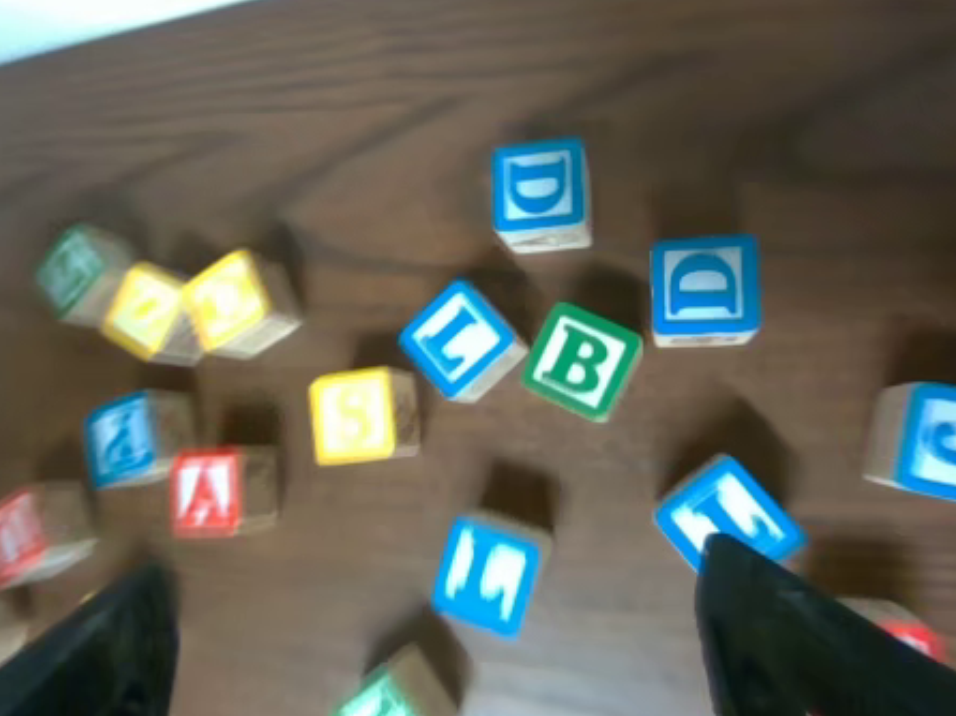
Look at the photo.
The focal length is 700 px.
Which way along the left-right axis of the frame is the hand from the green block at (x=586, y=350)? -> left
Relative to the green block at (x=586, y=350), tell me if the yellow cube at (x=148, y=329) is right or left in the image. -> left
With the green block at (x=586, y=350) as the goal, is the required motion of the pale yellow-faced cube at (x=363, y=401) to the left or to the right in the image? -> right
